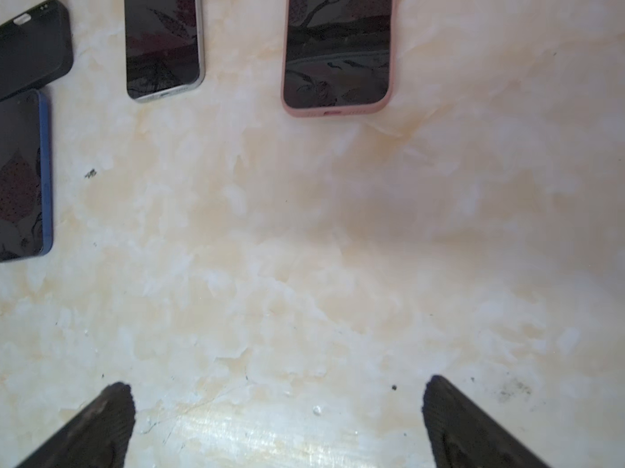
Operator: For someone behind the camera facing the same way, is the black phone case at pixel <28, 47> on their right-hand side?
Robot: No
Operator: To drag a selection box from the center of the pink-cased dark-screened phone at pixel <341, 4> to the center of the blue-edged phone at pixel <19, 136> in top-origin pixel coordinates, would the y displacement be negative or positive?
Robot: Positive
Operator: Suppose a grasp at the current spot misses the pink-cased dark-screened phone at pixel <341, 4>. Seen from the camera, which side of the empty grasp is the pink-cased dark-screened phone at pixel <341, 4> on, right or left?
Robot: Right
Operator: Does the blue-edged phone at pixel <19, 136> appear somewhere other than left of the photo's centre?
Robot: No
